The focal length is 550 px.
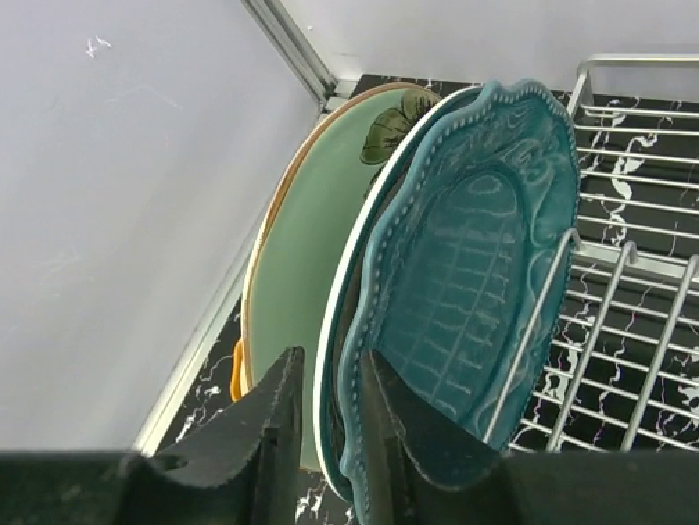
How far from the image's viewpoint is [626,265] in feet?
1.647

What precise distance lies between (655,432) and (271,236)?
15.29 inches

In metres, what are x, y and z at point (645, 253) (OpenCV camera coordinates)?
(0.270, -0.008, 0.499)

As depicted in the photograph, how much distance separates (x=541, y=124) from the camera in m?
0.237

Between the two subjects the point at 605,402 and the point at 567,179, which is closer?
the point at 567,179

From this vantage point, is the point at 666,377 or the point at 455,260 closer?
the point at 455,260

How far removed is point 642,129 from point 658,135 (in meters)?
0.015

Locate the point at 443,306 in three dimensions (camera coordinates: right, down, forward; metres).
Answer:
(0.040, 0.019, 0.236)

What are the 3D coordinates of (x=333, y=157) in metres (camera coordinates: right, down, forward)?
(-0.006, -0.040, 0.213)

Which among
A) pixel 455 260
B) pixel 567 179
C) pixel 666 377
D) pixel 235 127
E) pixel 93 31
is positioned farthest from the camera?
pixel 235 127

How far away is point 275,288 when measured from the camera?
0.199 m

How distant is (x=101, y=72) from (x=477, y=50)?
409 millimetres

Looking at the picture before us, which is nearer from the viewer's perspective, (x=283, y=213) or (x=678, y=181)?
(x=283, y=213)

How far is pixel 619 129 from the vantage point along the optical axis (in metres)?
0.561

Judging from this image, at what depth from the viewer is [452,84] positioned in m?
0.693

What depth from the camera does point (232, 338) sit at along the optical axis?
2.205 feet

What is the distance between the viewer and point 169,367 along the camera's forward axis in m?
0.752

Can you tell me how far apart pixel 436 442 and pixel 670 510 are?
53 mm

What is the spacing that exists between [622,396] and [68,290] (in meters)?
0.577

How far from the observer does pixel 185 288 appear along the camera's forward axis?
73.8 centimetres

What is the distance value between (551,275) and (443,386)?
0.091m

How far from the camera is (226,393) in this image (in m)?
0.639

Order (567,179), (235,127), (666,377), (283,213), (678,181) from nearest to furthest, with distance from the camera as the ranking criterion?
(283,213)
(567,179)
(666,377)
(678,181)
(235,127)
